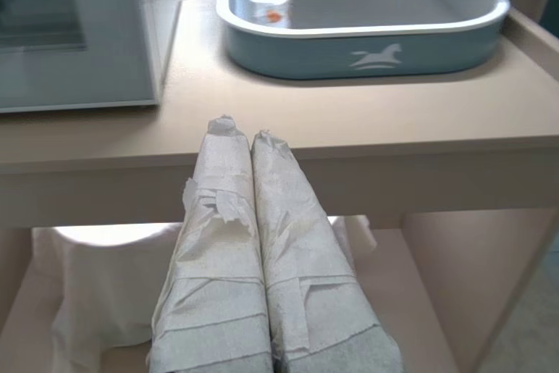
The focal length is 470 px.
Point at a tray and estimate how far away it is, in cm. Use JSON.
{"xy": [397, 13], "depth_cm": 68.1}
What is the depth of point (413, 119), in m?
0.473
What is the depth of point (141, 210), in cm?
50.9
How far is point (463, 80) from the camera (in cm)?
52.7
